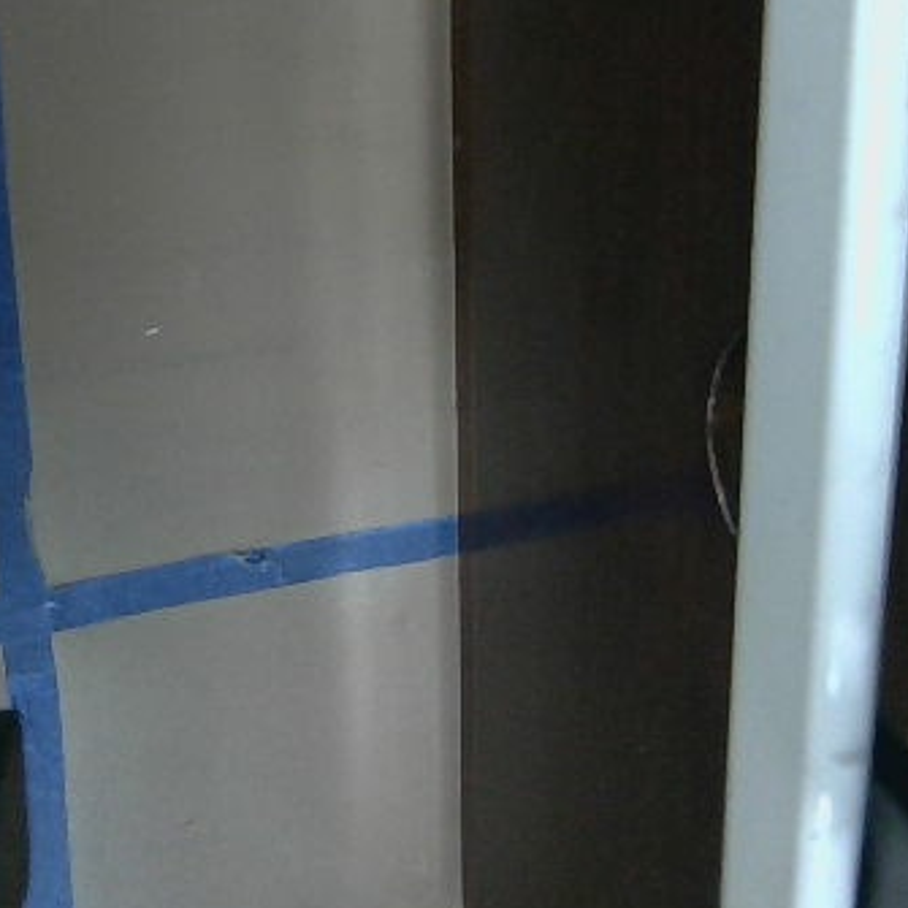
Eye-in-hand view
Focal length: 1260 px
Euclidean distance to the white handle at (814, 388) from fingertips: 0.068 m
